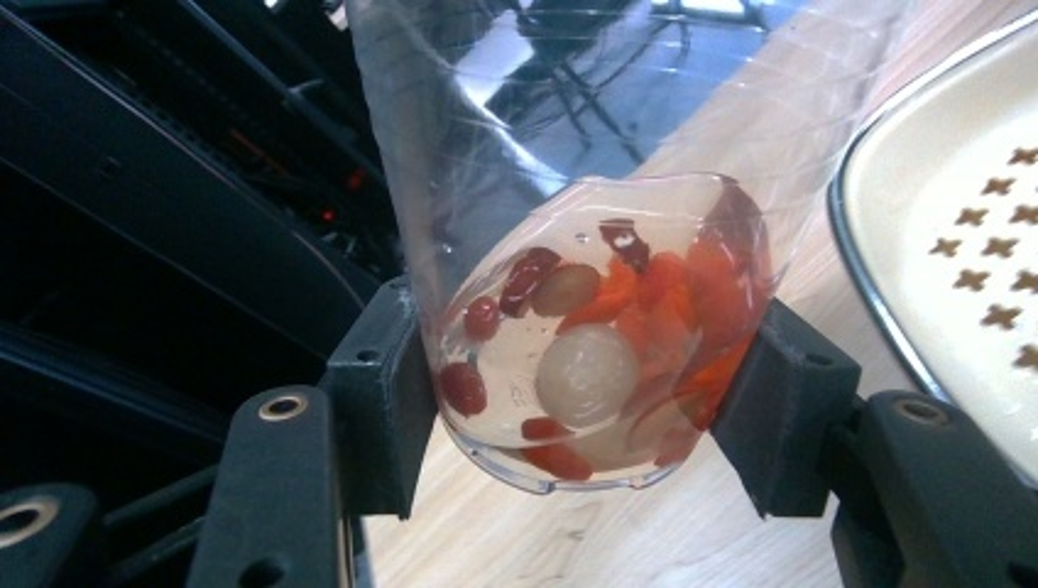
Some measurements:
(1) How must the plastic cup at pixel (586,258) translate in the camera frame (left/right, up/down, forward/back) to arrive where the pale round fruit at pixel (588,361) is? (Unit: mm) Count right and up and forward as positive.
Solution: 1, -14, 7
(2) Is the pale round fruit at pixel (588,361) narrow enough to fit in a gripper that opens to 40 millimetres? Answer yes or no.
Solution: Yes.
